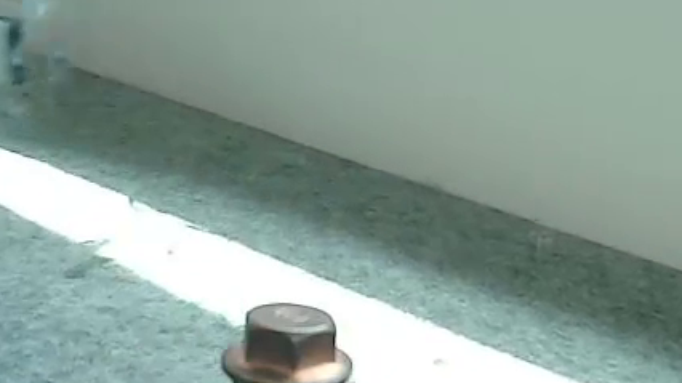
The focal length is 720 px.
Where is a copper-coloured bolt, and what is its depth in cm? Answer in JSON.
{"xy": [288, 356], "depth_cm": 11.3}
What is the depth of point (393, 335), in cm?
35.5
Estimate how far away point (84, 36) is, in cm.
60.6
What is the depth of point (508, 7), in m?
0.43
